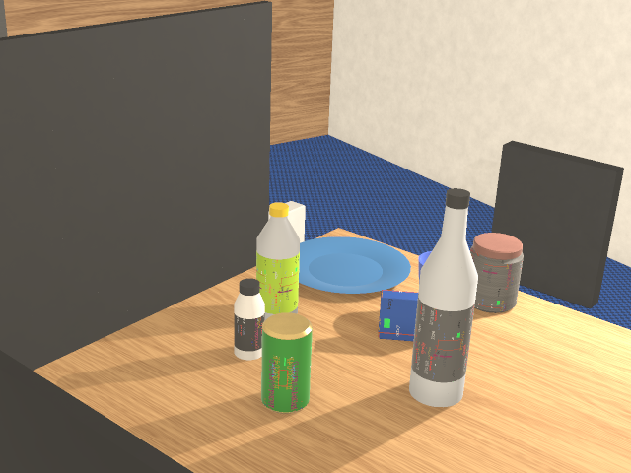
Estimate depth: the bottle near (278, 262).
~1.32 meters.
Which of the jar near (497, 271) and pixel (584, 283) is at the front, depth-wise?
The jar near (497, 271).
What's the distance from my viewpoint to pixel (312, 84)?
~5.20 meters.
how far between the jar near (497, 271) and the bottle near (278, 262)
~0.36 meters.
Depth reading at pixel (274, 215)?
~1.31 meters.
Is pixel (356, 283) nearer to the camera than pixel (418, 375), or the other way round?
Pixel (418, 375).
